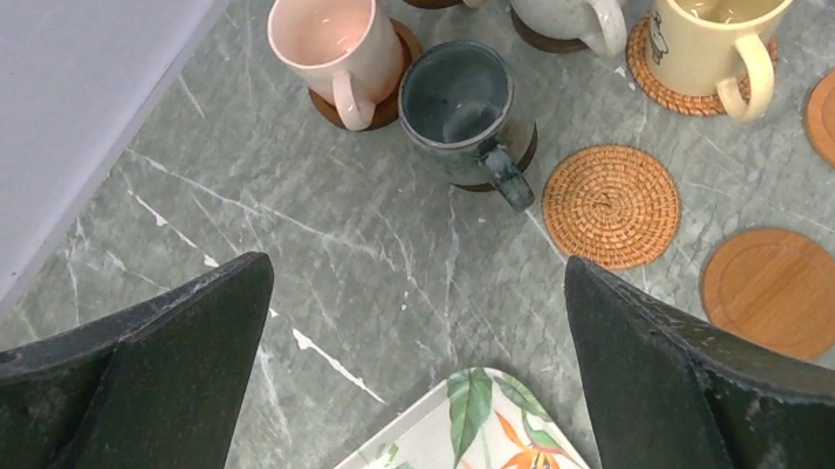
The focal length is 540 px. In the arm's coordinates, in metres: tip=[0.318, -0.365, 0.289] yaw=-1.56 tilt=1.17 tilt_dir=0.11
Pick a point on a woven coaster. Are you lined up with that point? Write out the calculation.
Woven coaster: pixel (610, 199)
Spot straight below the gripper: (529, 329)
Error right in the picture ≈ 0.065 m
Error up in the picture ≈ 0.094 m
Picture right, in the arm's axes = (cos(yaw), sin(yaw)) = (cos(-1.56), sin(-1.56)) = (0.011, -1.000)
Picture up, in the arm's axes = (-sin(yaw), cos(yaw)) = (1.000, 0.011)
Move = error right · picture right + error up · picture up = 0.065 · (0.011, -1.000) + 0.094 · (1.000, 0.011) = (0.095, -0.064) m
New position = tip + move = (0.318, -0.365) + (0.095, -0.064) = (0.413, -0.429) m
Distance to move = √(0.095² + (-0.064)²) = 0.115 m
Lined up (within 0.02 m)? 0.115 ≥ 0.02, so no
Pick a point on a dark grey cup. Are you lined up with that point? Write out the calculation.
Dark grey cup: pixel (458, 80)
Spot straight below the gripper: (529, 329)
Error right in the picture ≈ -0.042 m
Error up in the picture ≈ 0.184 m
Picture right, in the arm's axes = (cos(yaw), sin(yaw)) = (cos(-1.56), sin(-1.56)) = (0.011, -1.000)
Picture up, in the arm's axes = (-sin(yaw), cos(yaw)) = (1.000, 0.011)
Move = error right · picture right + error up · picture up = -0.042 · (0.011, -1.000) + 0.184 · (1.000, 0.011) = (0.184, 0.044) m
New position = tip + move = (0.318, -0.365) + (0.184, 0.044) = (0.502, -0.321) m
Distance to move = √(0.184² + 0.044²) = 0.189 m
Lined up (within 0.02 m)? 0.189 ≥ 0.02, so no
